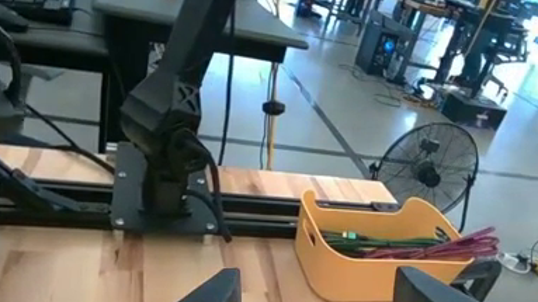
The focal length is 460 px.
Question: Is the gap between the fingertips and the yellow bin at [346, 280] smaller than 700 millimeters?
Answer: Yes.

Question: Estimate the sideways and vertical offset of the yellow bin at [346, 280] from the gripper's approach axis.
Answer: Right by 65 millimeters, then down by 199 millimeters.

